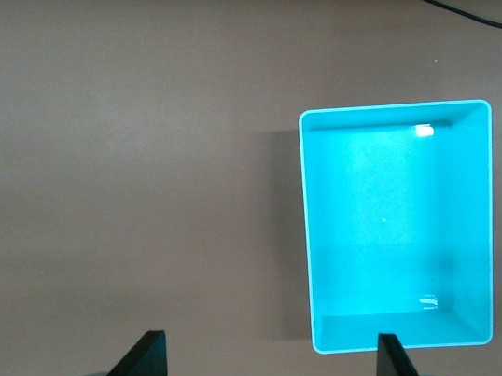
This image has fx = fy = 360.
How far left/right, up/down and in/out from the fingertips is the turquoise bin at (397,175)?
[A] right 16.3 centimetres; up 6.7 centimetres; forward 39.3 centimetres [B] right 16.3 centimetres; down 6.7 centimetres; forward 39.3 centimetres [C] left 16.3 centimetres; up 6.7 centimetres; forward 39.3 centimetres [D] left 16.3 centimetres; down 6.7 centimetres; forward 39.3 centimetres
A
